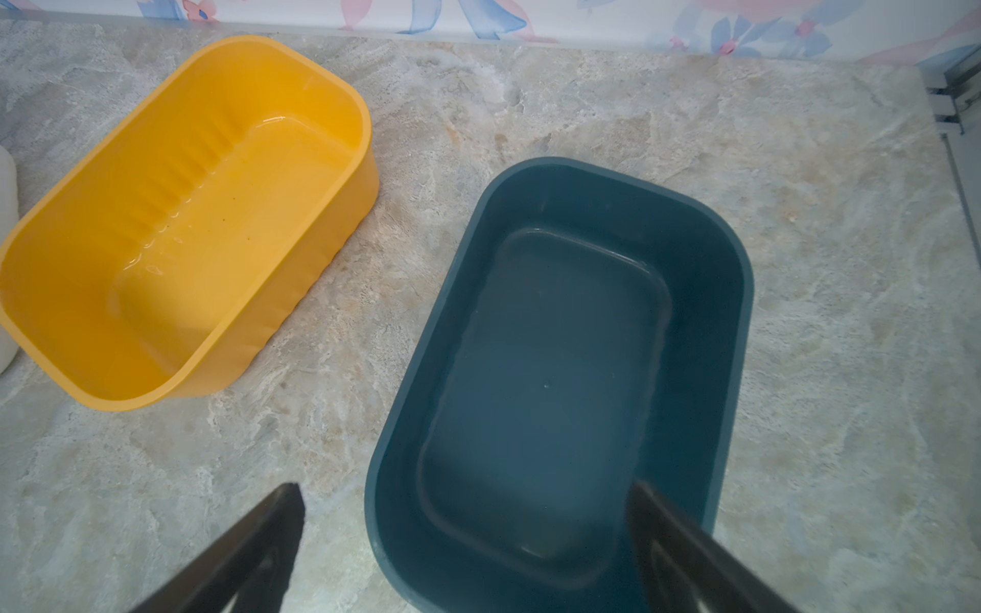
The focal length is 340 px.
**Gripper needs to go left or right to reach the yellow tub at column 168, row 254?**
I'm going with left.

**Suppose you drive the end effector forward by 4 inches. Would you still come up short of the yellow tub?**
Yes.

